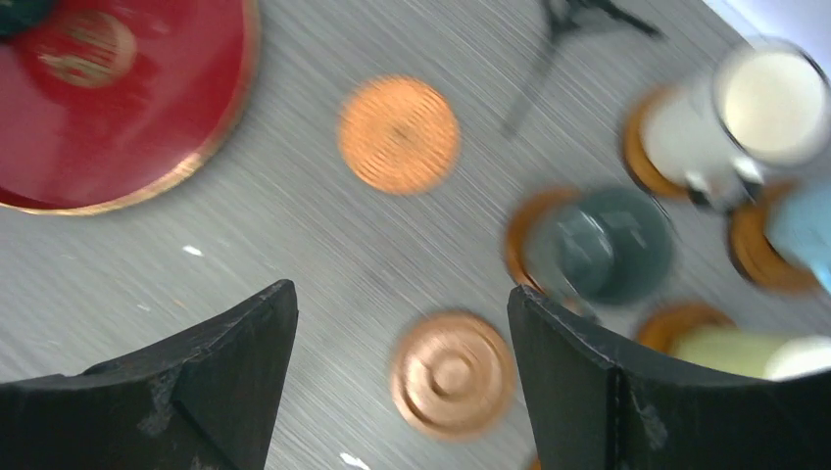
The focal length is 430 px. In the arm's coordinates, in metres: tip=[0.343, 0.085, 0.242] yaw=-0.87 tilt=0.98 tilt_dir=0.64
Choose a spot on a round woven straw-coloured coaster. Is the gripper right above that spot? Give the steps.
Round woven straw-coloured coaster: pixel (399, 126)
Where the gripper would land: (380, 288)
Offset right in the picture: about 0.015 m
Offset up in the picture: about 0.145 m
Picture right, in the arm's axes = (cos(yaw), sin(yaw)) = (cos(-0.87), sin(-0.87)) = (0.645, -0.764)
Picture up, in the arm's axes = (-sin(yaw), cos(yaw)) = (0.764, 0.645)
Move = offset right * picture right + offset up * picture up = 0.015 * (0.645, -0.764) + 0.145 * (0.764, 0.645) = (0.120, 0.082) m
Goal = tip + move = (0.343, 0.085) + (0.120, 0.082) = (0.463, 0.167) m
Distance to move = sqrt(0.120^2 + 0.082^2) = 0.145 m
Lined up (within 0.02 m)? 0.145 >= 0.02, so no
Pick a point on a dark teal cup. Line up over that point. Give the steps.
Dark teal cup: pixel (598, 244)
Where the gripper would land: (380, 288)
Offset right in the picture: about 0.193 m
Offset up in the picture: about 0.039 m
Picture right, in the arm's axes = (cos(yaw), sin(yaw)) = (cos(-0.87), sin(-0.87)) = (0.645, -0.764)
Picture up, in the arm's axes = (-sin(yaw), cos(yaw)) = (0.764, 0.645)
Move = offset right * picture right + offset up * picture up = 0.193 * (0.645, -0.764) + 0.039 * (0.764, 0.645) = (0.154, -0.122) m
Goal = tip + move = (0.343, 0.085) + (0.154, -0.122) = (0.497, -0.037) m
Distance to move = sqrt(0.154^2 + (-0.122)^2) = 0.196 m
Already lined up (within 0.02 m)? 0.196 >= 0.02, so no
